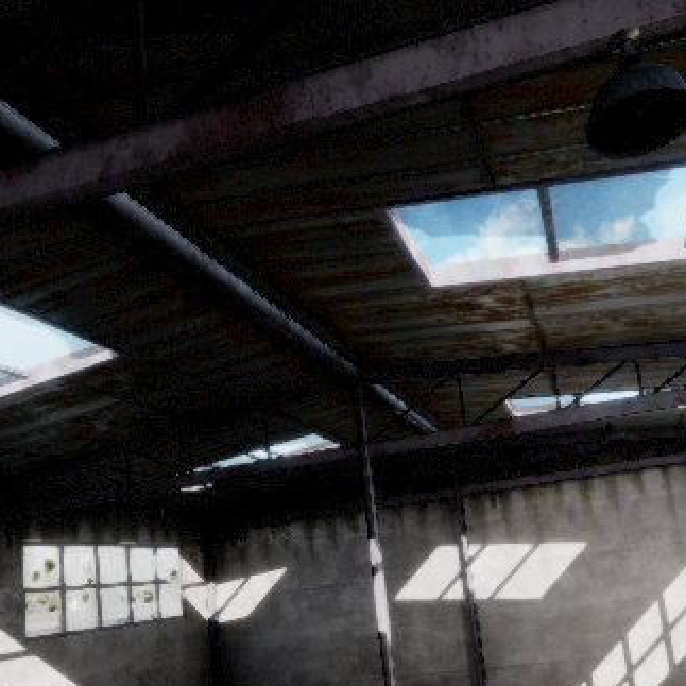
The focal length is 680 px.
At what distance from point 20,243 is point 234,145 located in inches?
170

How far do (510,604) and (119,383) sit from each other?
462 inches

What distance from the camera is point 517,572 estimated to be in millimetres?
17028

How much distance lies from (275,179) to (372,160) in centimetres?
89

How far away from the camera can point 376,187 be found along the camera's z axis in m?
6.30

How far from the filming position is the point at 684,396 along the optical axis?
380 inches

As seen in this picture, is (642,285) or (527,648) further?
(527,648)

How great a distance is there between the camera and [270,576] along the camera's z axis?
64.2 feet

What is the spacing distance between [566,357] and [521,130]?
581 cm

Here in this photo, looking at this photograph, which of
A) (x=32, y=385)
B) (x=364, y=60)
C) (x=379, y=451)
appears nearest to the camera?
(x=364, y=60)

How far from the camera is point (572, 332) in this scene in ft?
31.9

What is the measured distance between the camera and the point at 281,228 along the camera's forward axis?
7.08 metres

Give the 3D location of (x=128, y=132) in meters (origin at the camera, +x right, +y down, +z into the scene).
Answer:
(-0.99, -0.96, 3.73)

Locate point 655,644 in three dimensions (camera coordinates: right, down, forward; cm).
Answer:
(790, 756, 1523)

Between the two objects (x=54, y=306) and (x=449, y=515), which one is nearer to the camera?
(x=54, y=306)

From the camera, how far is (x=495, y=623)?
662 inches

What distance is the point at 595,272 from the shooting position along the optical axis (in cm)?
777

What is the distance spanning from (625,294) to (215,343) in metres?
5.46

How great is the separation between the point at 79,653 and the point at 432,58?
15.7m

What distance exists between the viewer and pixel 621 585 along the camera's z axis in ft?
52.4

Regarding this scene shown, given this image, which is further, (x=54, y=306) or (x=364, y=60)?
(x=54, y=306)

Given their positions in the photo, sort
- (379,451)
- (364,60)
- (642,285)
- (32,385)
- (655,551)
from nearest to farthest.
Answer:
(364,60), (642,285), (32,385), (379,451), (655,551)

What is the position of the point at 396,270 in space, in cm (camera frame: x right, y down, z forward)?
(65, -75, 792)
